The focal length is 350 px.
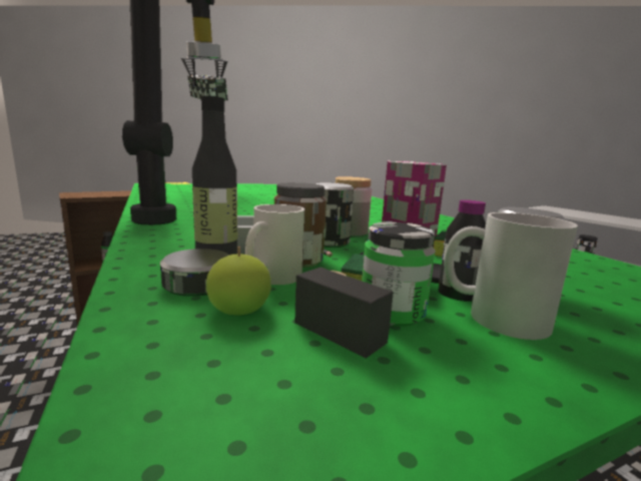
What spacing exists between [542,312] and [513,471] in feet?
0.619

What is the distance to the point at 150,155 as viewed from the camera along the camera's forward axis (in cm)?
72.1

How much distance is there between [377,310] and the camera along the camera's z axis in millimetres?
302

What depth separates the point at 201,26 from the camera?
1.069 metres

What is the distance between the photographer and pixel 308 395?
10.12 inches

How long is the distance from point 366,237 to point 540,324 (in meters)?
0.407

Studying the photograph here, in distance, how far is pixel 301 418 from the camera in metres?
0.235

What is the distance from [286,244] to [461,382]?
0.825ft

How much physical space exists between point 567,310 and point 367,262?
0.866ft

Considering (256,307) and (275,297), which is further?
(275,297)

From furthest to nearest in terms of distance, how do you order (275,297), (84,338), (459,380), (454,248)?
(275,297)
(454,248)
(84,338)
(459,380)

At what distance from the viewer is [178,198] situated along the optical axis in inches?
43.03

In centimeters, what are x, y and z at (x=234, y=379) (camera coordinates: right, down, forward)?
(-6.5, 10.6, 27.0)

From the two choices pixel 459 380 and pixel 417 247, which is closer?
pixel 459 380

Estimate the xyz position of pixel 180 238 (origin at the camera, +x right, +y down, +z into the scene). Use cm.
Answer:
(-25.6, -0.3, 64.8)

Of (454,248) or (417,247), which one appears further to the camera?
(454,248)

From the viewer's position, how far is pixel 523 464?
0.683 feet

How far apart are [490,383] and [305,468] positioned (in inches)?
6.54

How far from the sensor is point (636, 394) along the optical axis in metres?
0.277

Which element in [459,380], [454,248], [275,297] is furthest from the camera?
[275,297]

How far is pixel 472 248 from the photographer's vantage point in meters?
0.419

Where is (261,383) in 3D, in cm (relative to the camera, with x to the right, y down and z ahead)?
(-4.4, 10.8, 26.7)

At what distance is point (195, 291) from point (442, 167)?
47.1 cm
